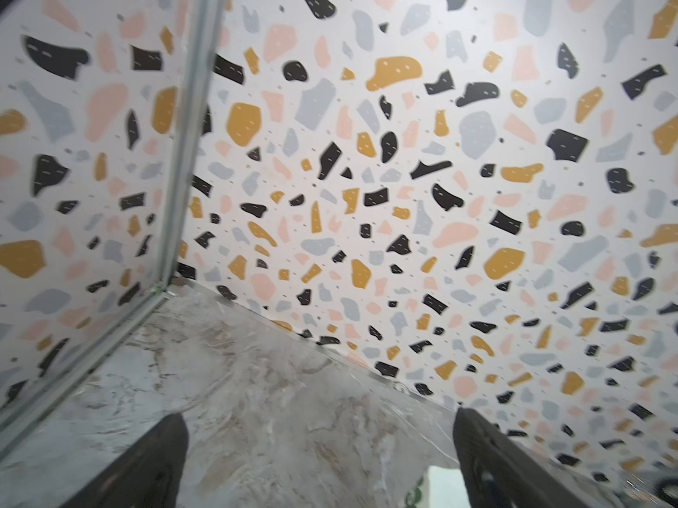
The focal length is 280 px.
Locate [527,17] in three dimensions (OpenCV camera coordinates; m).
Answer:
(0.235, -0.277, 0.388)

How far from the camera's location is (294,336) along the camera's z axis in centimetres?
61.5

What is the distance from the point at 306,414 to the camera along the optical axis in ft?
1.568

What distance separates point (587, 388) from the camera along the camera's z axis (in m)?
0.616

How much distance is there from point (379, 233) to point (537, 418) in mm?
565

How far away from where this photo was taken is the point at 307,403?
494 millimetres

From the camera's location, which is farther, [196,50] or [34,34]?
[196,50]

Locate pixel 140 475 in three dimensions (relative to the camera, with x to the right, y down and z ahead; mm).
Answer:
(-52, 54, 68)

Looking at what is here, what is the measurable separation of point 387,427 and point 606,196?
20.04 inches

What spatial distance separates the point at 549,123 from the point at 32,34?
590 millimetres

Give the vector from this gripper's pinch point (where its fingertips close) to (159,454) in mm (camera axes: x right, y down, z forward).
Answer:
(-45, -1, -15)

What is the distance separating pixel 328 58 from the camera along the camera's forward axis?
41.8 cm

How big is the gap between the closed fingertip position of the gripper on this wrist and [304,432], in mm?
424

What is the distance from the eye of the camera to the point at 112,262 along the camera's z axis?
0.432m

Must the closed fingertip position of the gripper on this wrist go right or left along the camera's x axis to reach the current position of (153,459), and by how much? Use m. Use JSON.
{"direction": "left", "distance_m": 0.045}

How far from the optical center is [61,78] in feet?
0.870

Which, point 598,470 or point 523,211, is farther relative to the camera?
point 598,470

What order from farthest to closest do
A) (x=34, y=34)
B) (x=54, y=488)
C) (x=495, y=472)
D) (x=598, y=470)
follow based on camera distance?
(x=598, y=470) → (x=54, y=488) → (x=34, y=34) → (x=495, y=472)

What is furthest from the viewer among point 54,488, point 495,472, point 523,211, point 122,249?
point 523,211

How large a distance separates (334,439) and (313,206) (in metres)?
0.375

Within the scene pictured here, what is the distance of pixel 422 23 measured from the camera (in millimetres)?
396

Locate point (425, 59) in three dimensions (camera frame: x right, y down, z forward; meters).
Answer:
(0.116, -0.249, 0.412)

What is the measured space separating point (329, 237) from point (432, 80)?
27.4 cm

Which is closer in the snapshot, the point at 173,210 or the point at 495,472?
the point at 495,472

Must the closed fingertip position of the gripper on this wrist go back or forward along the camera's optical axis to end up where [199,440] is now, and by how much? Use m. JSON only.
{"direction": "forward", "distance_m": 0.281}

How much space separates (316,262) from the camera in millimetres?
560

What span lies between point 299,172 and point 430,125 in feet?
0.707
